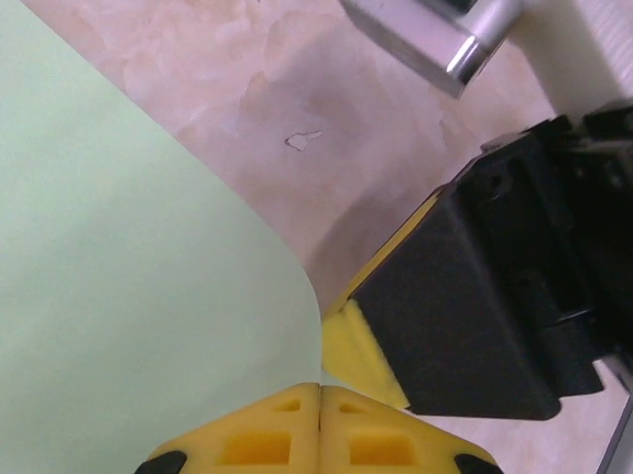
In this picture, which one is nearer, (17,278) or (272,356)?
(17,278)

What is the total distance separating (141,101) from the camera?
0.149 meters

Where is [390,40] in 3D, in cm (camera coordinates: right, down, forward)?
(1.9, -5.1, 11.4)

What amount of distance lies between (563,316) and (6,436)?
149 mm

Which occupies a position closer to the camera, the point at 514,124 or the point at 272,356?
the point at 272,356

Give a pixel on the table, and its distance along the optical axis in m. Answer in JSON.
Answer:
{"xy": [303, 81], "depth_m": 0.177}

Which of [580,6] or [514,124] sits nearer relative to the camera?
[580,6]

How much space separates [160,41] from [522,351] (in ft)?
0.499

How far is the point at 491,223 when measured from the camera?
0.103 m

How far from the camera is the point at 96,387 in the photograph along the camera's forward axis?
12.8 centimetres

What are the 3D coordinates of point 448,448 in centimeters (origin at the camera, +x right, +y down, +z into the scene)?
(2.0, 3.2, 6.5)

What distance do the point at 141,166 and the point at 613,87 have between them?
0.435 ft

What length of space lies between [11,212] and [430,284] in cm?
12.2

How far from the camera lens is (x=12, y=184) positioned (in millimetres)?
129

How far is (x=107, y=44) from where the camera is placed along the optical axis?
148mm

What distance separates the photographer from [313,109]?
177 mm

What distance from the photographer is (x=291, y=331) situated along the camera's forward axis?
156 mm

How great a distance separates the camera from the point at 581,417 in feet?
0.693
